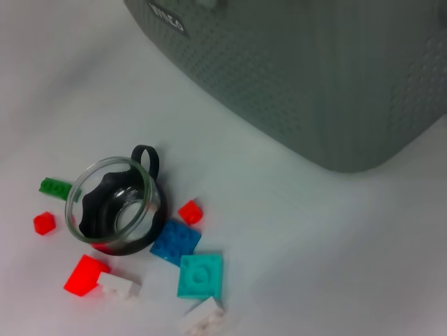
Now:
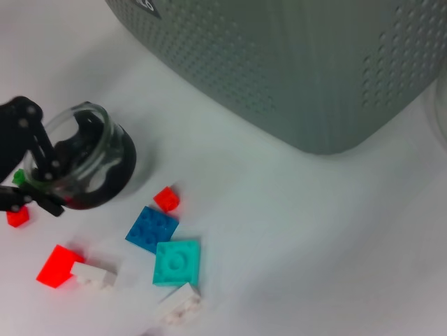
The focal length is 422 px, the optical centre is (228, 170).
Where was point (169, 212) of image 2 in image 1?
[192, 225]
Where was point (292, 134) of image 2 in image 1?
[316, 153]
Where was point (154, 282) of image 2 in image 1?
[178, 295]
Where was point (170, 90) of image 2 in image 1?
[193, 104]
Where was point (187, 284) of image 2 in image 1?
[211, 298]
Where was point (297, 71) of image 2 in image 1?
[326, 98]
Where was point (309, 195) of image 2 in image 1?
[331, 213]
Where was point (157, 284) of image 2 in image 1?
[181, 297]
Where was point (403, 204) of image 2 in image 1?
[425, 225]
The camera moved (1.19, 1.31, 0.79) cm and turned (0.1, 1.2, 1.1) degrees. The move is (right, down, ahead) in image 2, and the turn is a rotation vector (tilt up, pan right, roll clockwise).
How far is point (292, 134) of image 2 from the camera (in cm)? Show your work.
In image 1: (316, 153)
Lens distortion: small
Corrected for the turn = (316, 153) rotated by (-0.1, -1.2, -1.1) degrees = (306, 152)
Disparity in y = 152 − 134 = 18 px
Pixels from centre = 152 − 170 = -18 px
Depth = (focal length × move down − pixels from centre × move ahead) / disparity = (422 × 1.31 − (-18) × 0.79) / 18 = (552.82 − (-14.22)) / 18 = 567.04 / 18 = 31.5 cm
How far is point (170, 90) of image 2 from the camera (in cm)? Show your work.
In image 1: (193, 104)
Lens distortion: small
Corrected for the turn = (193, 104) rotated by (-0.1, -1.2, -1.1) degrees = (183, 105)
Disparity in y = 105 − 90 = 15 px
Pixels from centre = 105 − 170 = -65 px
Depth = (focal length × move down − pixels from centre × move ahead) / disparity = (422 × 1.31 − (-65) × 0.79) / 15 = (552.82 − (-51.35)) / 15 = 604.17 / 15 = 40.3 cm
